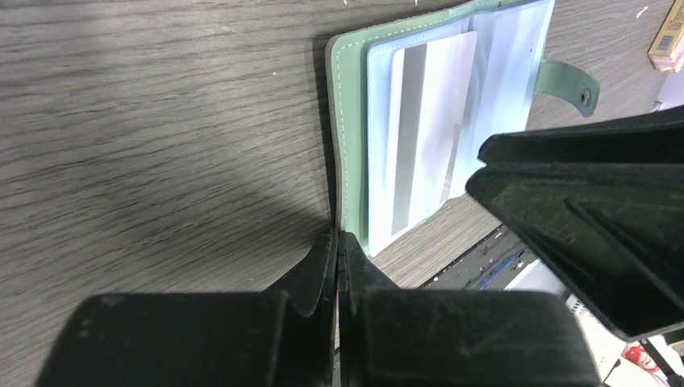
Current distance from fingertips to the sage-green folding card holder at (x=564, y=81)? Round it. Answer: Around 17 centimetres
